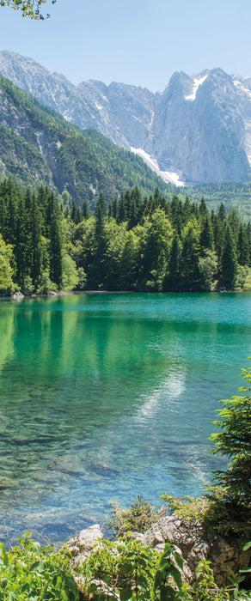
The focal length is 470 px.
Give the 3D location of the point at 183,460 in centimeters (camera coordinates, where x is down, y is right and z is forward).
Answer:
(463, 168, 1348)

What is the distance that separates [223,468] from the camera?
1290 centimetres

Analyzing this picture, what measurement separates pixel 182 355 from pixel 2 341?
15.7 meters

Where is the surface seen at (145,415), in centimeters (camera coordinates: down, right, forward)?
(447, 79, 1816)

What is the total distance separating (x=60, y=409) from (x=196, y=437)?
232 inches

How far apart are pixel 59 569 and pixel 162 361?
24.8 meters

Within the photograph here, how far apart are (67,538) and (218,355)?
23.4 meters

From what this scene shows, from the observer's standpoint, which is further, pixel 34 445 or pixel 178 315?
pixel 178 315

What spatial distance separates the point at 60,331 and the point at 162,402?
2557 centimetres

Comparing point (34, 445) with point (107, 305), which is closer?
point (34, 445)

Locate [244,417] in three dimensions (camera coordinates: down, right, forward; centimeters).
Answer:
(185, 188, 735)

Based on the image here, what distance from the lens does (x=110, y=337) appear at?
40531 millimetres

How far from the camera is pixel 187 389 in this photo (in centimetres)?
2216

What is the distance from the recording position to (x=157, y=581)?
4672 mm

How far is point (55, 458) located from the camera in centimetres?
1359

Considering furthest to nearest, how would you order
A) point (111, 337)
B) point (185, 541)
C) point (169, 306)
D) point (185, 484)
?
point (169, 306) → point (111, 337) → point (185, 484) → point (185, 541)

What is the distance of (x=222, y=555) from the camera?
251 inches

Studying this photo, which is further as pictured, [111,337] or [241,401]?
[111,337]

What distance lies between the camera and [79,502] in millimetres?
10773

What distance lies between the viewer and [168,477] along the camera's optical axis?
40.1 feet

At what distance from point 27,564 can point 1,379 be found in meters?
20.3

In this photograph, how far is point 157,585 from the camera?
4.67 m

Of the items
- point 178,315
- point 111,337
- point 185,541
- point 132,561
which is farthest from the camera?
point 178,315
